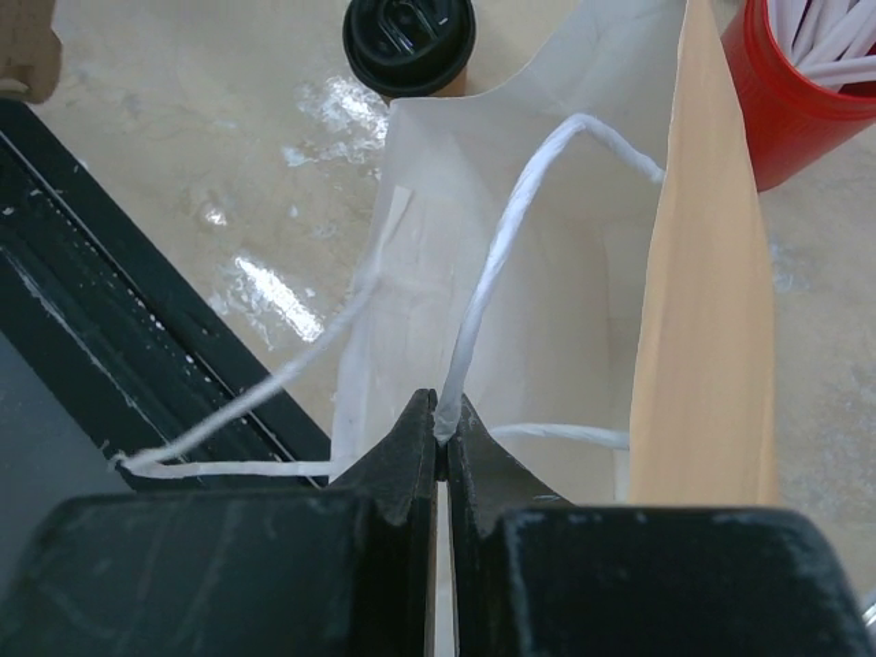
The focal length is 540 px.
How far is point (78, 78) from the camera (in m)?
0.480
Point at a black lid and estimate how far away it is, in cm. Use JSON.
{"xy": [408, 47], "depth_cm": 34.1}
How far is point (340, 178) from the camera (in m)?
0.449
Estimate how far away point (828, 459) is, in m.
0.397
